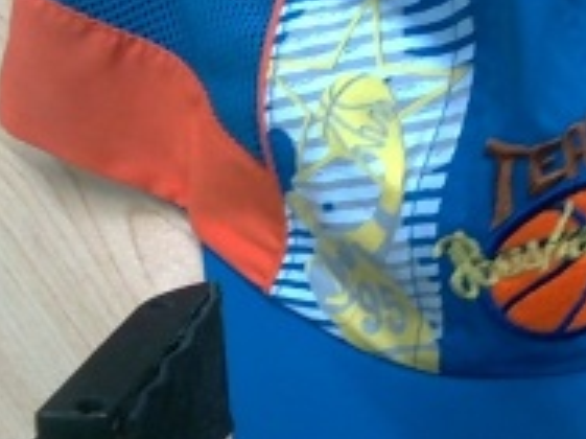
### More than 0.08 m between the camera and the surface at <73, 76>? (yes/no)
yes

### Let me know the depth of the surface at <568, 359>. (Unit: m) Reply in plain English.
The surface at <568, 359> appears at a camera distance of 0.13 m.

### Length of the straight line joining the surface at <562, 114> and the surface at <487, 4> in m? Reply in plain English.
Measured point to point, the surface at <562, 114> and the surface at <487, 4> are 0.02 m apart.

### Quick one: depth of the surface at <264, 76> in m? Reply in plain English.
Judging by eye, the surface at <264, 76> is 0.14 m from the camera.

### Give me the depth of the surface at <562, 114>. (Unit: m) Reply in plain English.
The surface at <562, 114> is at a depth of 0.11 m.

